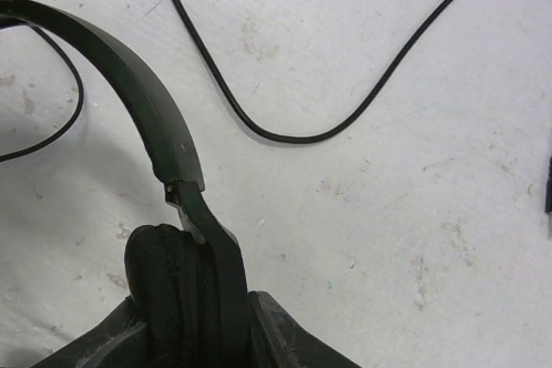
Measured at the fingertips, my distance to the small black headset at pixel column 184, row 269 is 2.7 cm.
